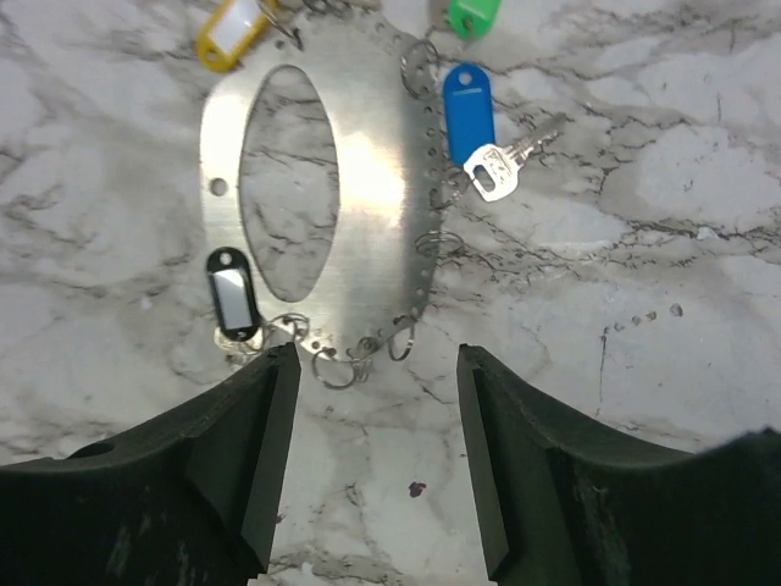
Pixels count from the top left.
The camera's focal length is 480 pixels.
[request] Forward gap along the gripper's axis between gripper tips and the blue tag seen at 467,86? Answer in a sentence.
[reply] Along where the gripper points, the separation between its tips and the blue tag seen at 467,86 is 13.4 centimetres.
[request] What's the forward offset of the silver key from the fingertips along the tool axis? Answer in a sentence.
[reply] In the pointing direction, the distance still to close between the jaws and the silver key is 11.2 centimetres.
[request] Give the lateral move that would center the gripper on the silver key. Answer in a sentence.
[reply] To line the gripper up with the silver key, it needs to move 5.7 centimetres right.
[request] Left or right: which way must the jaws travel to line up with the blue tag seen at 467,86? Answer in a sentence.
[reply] To center on the blue tag seen at 467,86, the arm must translate right.
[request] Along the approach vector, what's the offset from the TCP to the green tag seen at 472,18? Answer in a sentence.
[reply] Ignoring sideways offset, the green tag seen at 472,18 is ahead of the fingertips along the gripper's axis by 15.9 centimetres.
